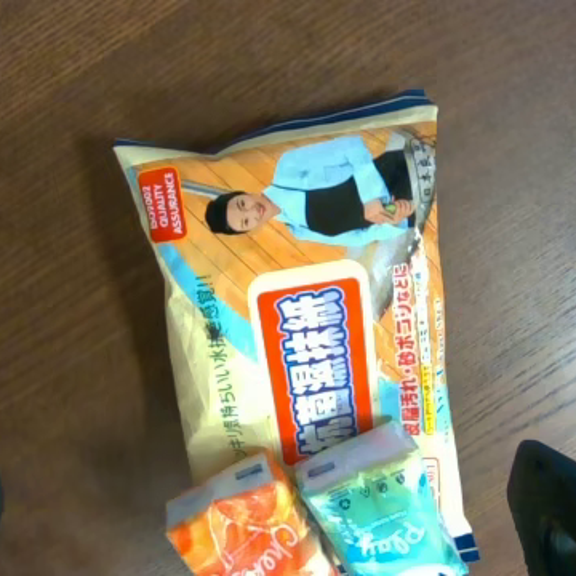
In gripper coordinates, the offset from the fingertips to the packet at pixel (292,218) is 0.013m right, 0.007m up and 0.127m forward.
